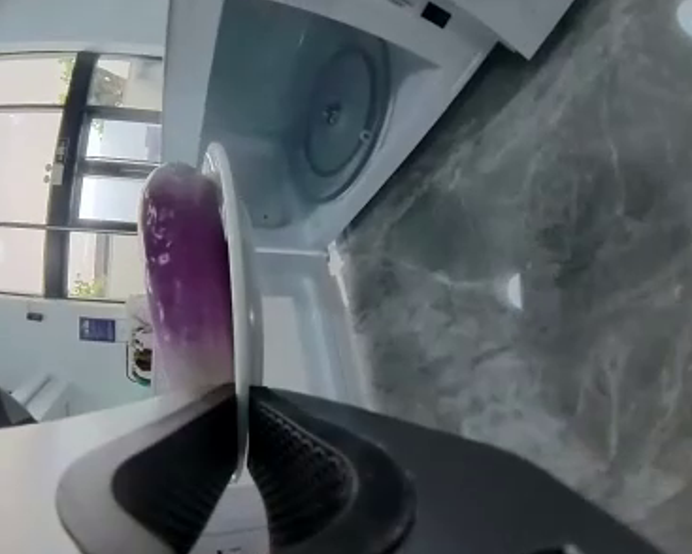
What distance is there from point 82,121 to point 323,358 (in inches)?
158.37

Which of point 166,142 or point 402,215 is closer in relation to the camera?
point 166,142

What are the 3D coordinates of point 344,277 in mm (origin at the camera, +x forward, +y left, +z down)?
(387, 2, 1)

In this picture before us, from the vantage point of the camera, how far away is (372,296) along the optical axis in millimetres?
345

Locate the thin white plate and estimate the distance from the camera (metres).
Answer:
(240, 313), 0.100 metres

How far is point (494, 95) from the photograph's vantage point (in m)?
0.21

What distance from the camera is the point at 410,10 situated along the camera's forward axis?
14.2 cm

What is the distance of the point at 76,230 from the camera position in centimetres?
227.3

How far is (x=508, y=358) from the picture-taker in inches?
8.29

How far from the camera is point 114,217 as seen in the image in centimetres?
253.1

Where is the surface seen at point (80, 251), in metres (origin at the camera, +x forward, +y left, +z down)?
(2.334, 3.022, -0.253)

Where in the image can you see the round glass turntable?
(338, 132)

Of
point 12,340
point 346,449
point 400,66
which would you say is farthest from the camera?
point 12,340

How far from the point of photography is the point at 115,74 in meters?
2.29

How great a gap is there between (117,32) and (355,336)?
4293 mm

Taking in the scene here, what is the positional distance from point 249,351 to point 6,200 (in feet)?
14.00

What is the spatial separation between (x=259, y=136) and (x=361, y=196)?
0.26m

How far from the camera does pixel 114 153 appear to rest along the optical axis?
243.4 centimetres

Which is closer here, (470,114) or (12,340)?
(470,114)

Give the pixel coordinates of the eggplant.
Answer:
[181, 270]
